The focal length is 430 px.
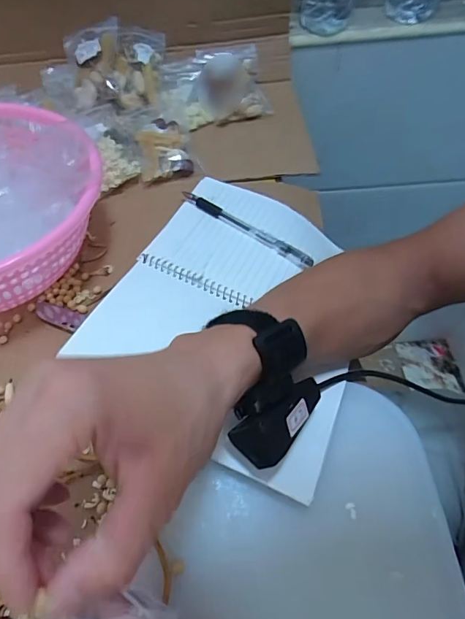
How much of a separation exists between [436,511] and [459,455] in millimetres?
249

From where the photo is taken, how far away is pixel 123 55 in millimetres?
540

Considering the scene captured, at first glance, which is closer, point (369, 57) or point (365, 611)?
point (365, 611)

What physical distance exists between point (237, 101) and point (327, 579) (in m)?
0.551

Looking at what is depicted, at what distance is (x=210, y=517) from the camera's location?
287 millimetres

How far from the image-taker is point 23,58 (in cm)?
55.7

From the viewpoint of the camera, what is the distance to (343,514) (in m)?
0.299

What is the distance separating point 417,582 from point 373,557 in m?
0.029

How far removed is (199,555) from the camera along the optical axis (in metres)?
0.274

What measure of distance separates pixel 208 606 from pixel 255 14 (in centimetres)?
65.4

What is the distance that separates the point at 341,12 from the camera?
23.77 inches

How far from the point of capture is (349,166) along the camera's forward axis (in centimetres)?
78.8

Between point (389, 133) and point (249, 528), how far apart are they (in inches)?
26.76

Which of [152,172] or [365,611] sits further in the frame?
[152,172]

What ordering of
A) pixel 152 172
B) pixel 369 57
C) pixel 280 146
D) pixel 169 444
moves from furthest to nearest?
pixel 280 146, pixel 369 57, pixel 152 172, pixel 169 444

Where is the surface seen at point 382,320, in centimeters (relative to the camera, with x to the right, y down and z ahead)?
(11.4, 0.9, 35.2)

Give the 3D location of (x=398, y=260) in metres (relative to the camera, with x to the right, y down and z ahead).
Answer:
(0.131, -0.039, 0.365)

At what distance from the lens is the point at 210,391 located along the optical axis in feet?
0.692

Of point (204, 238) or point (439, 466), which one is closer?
point (204, 238)

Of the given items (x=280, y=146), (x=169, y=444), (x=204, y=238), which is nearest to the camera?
(x=169, y=444)

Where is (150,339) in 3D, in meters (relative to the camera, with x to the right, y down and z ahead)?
(-0.073, 0.027, 0.360)

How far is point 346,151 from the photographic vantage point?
0.761 m

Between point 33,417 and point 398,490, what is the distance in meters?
0.256
